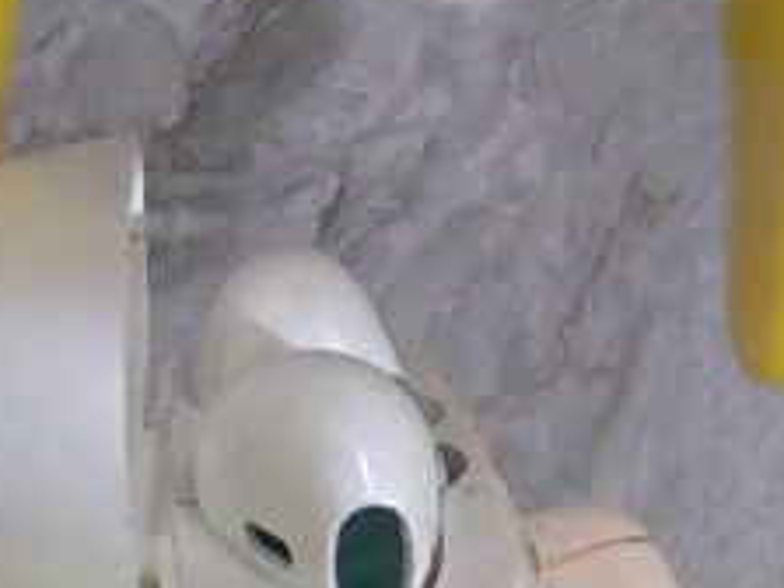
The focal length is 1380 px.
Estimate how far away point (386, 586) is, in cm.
6.6
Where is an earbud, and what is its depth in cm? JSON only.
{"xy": [316, 449], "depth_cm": 6.7}
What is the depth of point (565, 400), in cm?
30.4
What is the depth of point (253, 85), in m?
0.404
